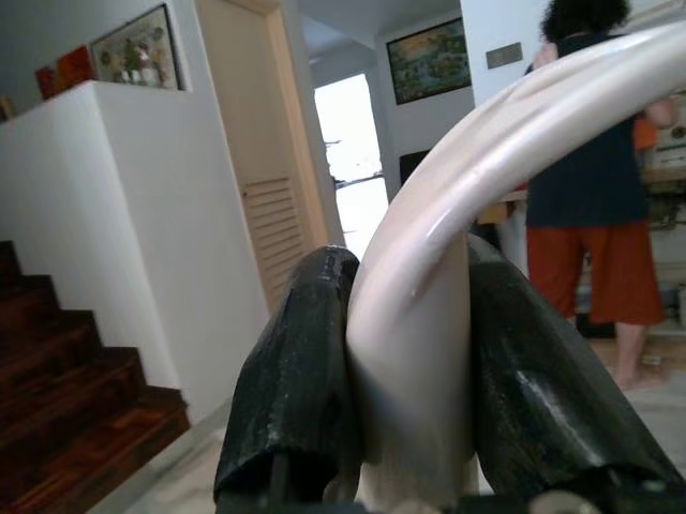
depth of the spot at (656, 482) (inches): 3
the spot at (620, 81) observed depth (inches): 3
the spot at (611, 90) depth from viewpoint (inches): 3
the spot at (377, 498) observed depth (inches): 3
the spot at (379, 457) distance from lens (inches): 3
